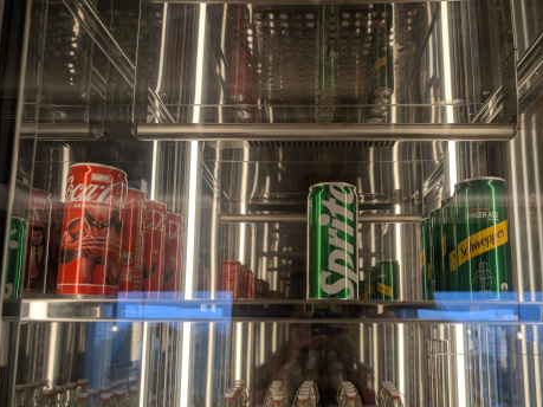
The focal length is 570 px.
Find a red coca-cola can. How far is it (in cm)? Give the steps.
Location: (91, 231)
Edge pixels: (85, 294), (98, 165)
Size in the image = √((98 − 85)² + (294 − 165)²) = 130 px
Real size ≈ 14.2 cm
Depth = focal length × real size ÷ size in the image = 570 × 14.2 ÷ 130 = 62.3 cm
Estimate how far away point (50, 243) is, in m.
0.631
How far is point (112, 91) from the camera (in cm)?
78.4
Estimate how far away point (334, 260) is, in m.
0.681
